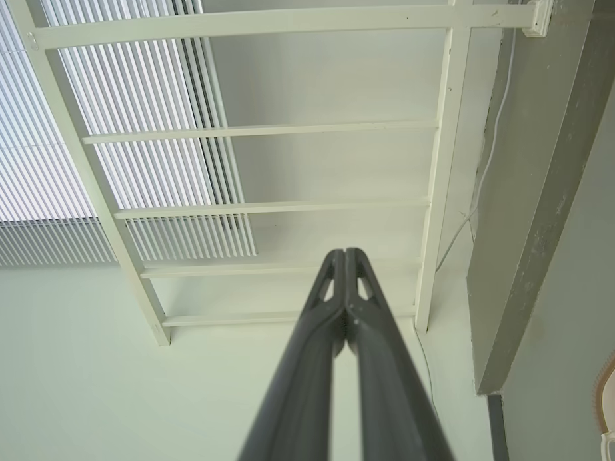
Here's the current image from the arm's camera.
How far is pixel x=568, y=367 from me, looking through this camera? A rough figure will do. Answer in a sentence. It's 65 cm away.
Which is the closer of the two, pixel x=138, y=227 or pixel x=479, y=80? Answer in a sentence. Pixel x=479, y=80 is closest.
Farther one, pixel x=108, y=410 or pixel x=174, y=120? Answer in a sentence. The more distant is pixel x=108, y=410.
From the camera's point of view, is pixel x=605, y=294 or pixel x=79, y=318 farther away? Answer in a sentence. It's pixel x=79, y=318.
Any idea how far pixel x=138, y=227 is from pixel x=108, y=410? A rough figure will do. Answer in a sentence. It's about 60 cm.
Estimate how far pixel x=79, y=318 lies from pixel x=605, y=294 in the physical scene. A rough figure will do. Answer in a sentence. It's about 150 cm.
